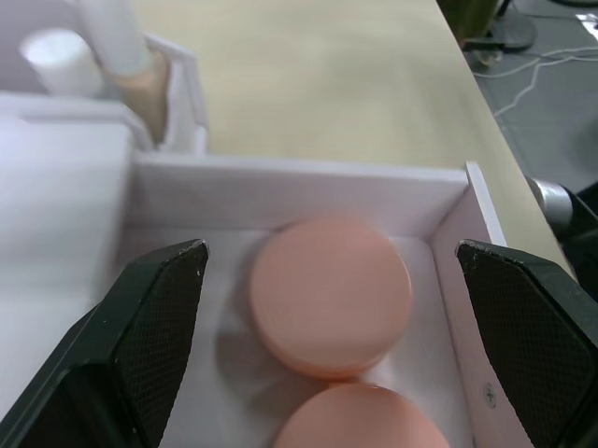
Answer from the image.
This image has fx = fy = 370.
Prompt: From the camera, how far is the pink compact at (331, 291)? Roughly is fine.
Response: 11 cm

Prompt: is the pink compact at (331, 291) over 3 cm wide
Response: yes

